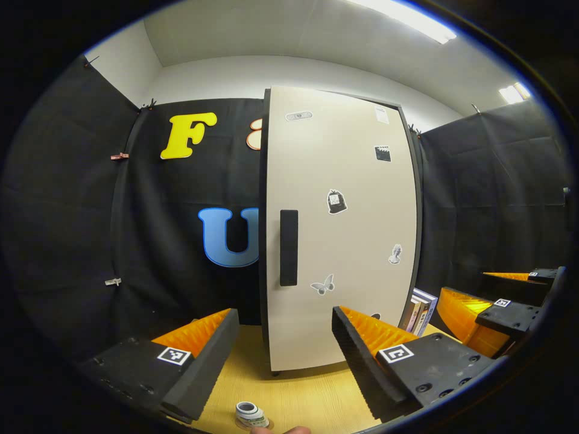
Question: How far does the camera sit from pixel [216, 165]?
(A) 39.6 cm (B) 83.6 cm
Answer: (B) 83.6 cm

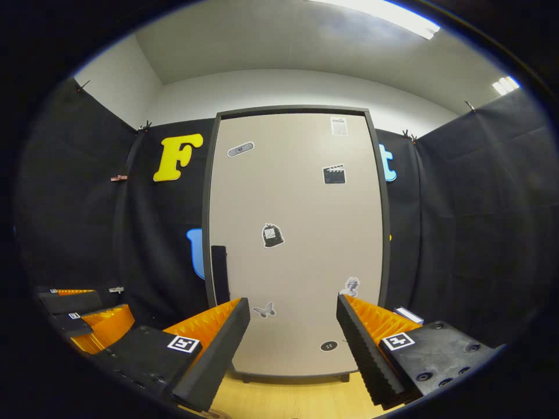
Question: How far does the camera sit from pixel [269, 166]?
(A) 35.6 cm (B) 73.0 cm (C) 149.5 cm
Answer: (A) 35.6 cm

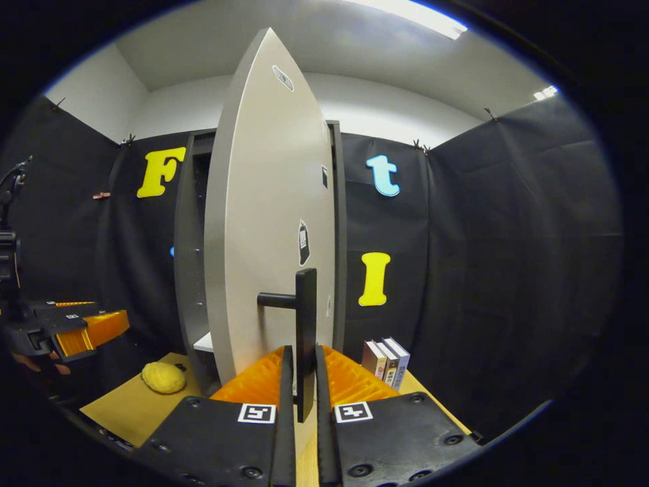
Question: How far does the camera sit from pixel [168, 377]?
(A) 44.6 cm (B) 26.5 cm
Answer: (A) 44.6 cm

